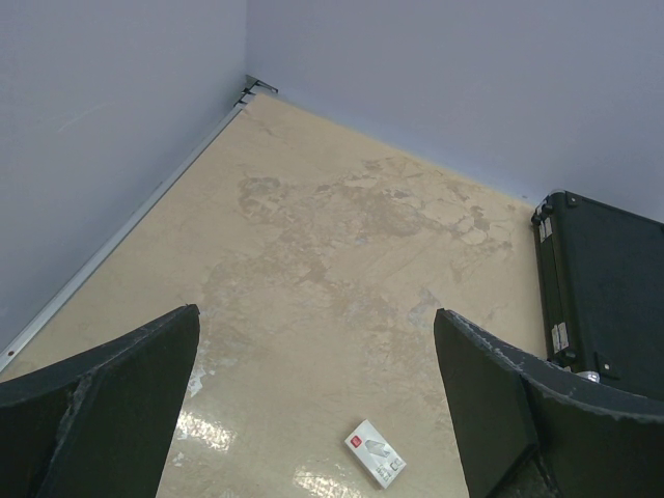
> Am I right that the spot at <115, 279> is closer to the camera than the spot at <397, 156>, or not? Yes or no?
Yes.
> Tell me: the spot at <16, 138> or the spot at <245, 189>, which is nearer the camera?
spot at <16, 138>
> Checking: how far is the spot at <102, 104> from the spot at <245, 189>, in centimeters? Roughly is fine. Leave out the unit.
19
> What's the depth to the spot at <54, 246>, in centimeters? Roughly is fine. Leave out the unit.
41
